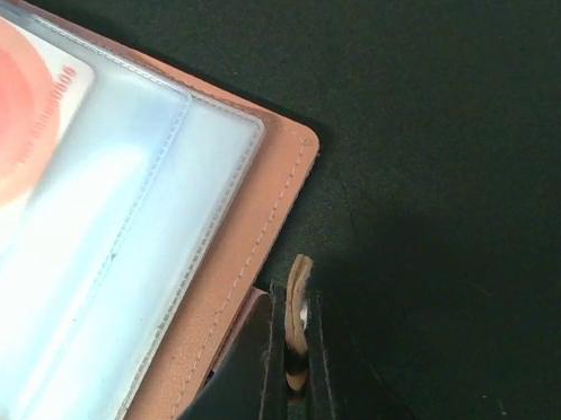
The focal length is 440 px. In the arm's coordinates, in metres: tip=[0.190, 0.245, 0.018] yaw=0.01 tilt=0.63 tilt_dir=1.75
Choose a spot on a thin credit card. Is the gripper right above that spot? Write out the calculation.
Thin credit card: at (7, 92)
Going straight down, the gripper lands at: (294, 317)
Error right in the image: about -0.073 m
Error up in the image: about 0.054 m
Image right, in the arm's axes = (cos(yaw), sin(yaw)) = (cos(0.01), sin(0.01)) = (1.000, 0.010)
Image up, in the arm's axes = (-sin(yaw), cos(yaw)) = (-0.010, 1.000)
Move = error right * image right + error up * image up = -0.073 * (1.000, 0.010) + 0.054 * (-0.010, 1.000) = (-0.074, 0.053) m
Target = tip + move = (0.190, 0.245) + (-0.074, 0.053) = (0.116, 0.298) m
Distance to move = sqrt((-0.074)^2 + 0.053^2) = 0.091 m
Lined up (within 0.02 m)? 0.091 >= 0.02, so no
